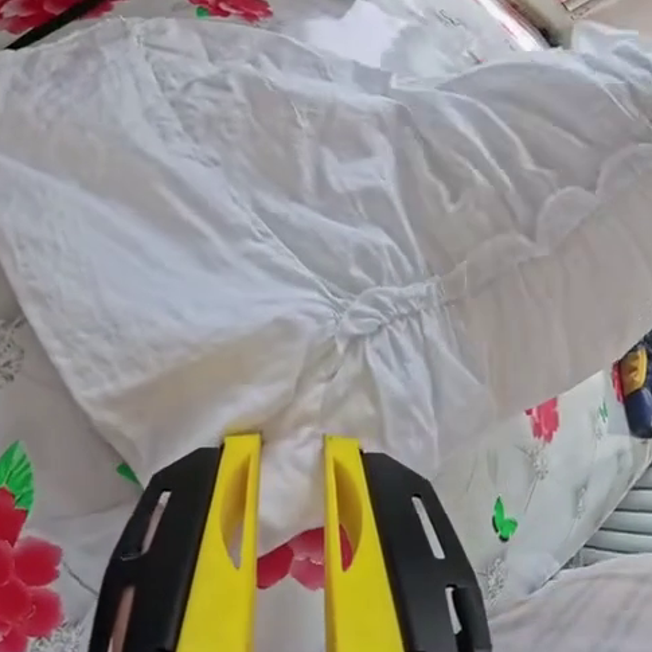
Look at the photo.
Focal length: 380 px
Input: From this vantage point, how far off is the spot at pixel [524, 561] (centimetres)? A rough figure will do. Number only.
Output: 35
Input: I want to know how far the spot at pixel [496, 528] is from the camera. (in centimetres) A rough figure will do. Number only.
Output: 34
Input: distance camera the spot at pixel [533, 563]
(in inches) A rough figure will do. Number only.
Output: 14
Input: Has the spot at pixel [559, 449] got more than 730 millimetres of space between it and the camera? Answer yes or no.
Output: No.
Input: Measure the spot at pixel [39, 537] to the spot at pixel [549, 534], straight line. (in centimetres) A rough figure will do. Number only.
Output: 55
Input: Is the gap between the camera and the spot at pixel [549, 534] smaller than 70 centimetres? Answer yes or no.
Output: Yes.
